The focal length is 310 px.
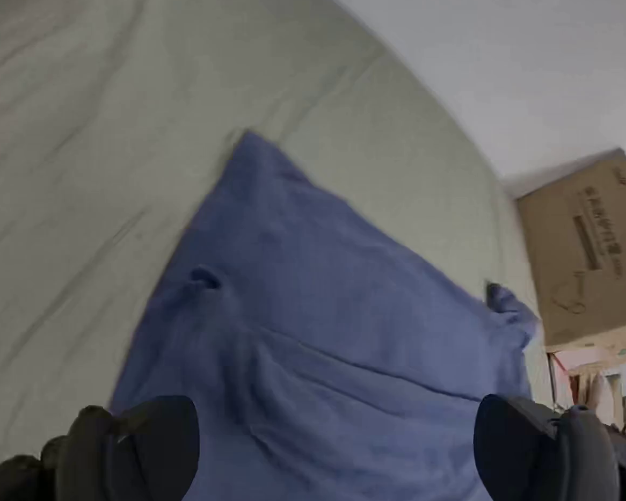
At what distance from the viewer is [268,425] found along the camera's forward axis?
0.597 feet

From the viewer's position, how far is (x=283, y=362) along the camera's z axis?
209mm

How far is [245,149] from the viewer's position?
0.257 meters

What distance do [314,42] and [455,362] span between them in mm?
522

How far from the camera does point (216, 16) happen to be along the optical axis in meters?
0.299

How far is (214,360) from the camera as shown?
0.180 m

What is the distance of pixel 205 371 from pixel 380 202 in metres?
0.277

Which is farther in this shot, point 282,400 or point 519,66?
point 519,66

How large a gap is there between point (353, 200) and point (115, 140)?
0.785 feet

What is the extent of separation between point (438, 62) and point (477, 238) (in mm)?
500

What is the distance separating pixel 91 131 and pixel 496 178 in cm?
113.5

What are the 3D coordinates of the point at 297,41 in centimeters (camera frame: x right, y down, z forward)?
(-2.8, -31.3, 39.1)

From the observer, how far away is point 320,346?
0.234m

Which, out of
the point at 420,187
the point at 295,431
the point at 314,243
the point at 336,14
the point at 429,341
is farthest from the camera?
the point at 336,14

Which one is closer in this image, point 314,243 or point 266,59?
point 314,243

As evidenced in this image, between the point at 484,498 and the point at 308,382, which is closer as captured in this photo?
the point at 308,382

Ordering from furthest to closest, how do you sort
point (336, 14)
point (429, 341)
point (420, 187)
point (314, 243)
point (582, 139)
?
point (582, 139)
point (336, 14)
point (420, 187)
point (429, 341)
point (314, 243)

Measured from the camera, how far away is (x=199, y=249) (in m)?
0.201

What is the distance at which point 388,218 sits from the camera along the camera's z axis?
0.363m

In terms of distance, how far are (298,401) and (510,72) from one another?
924mm

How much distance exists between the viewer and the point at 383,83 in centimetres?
53.8

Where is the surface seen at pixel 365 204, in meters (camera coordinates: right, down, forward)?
(0.060, -0.053, 0.341)

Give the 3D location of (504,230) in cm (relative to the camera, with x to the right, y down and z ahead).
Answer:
(54.9, -6.4, 76.3)
